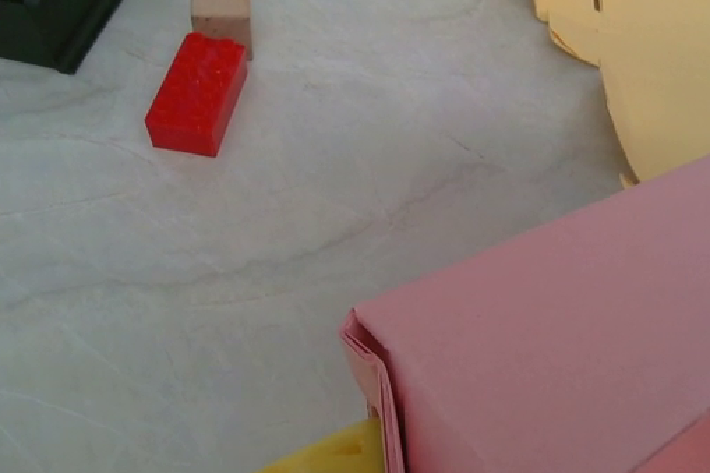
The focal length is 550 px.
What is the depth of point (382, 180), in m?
0.29
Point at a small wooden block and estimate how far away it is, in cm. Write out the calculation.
Position in the image: (219, 2)
Endpoints: (191, 20), (250, 20)
Span in the image = 250 - 191 = 59 px
True span ~ 3.0 cm
Distance = focal length * true span / span in the image = 550 * 3.0 / 59 = 28.0 cm
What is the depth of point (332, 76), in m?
0.32
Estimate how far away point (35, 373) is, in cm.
21.0
